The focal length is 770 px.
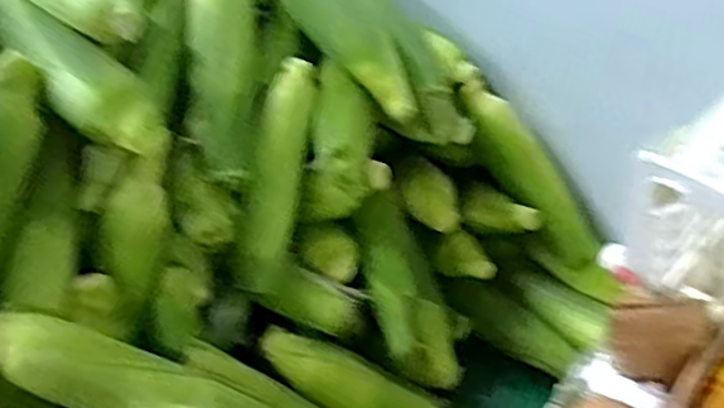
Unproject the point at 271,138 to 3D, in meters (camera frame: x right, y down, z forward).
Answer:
(-0.078, -0.057, 0.680)

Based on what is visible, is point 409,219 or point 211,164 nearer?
point 211,164

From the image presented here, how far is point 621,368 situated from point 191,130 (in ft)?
1.301

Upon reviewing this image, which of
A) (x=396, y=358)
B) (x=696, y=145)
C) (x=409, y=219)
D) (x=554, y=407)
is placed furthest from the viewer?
(x=409, y=219)

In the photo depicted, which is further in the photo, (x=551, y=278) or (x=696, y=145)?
(x=551, y=278)

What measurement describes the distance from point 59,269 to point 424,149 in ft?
1.237

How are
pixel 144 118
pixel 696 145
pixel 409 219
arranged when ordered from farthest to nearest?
1. pixel 409 219
2. pixel 144 118
3. pixel 696 145

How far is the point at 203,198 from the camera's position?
0.655m

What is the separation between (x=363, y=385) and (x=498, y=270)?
203mm

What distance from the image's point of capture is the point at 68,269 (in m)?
0.641

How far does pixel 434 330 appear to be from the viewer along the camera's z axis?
0.719 meters

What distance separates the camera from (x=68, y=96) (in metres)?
0.648

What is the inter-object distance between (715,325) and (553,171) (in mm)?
338

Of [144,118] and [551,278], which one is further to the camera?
[551,278]

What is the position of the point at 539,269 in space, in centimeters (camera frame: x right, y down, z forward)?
(18.8, 7.0, 79.9)

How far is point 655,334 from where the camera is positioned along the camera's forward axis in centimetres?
41.9

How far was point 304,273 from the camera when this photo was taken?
0.692 meters

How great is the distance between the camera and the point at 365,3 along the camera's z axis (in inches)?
29.24

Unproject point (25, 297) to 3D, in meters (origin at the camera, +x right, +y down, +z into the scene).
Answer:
(-0.261, 0.073, 0.631)

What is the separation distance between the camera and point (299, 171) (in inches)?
26.96

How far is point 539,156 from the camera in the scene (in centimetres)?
74.5

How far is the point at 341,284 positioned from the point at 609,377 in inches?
12.14

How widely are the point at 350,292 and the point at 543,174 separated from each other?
8.86 inches
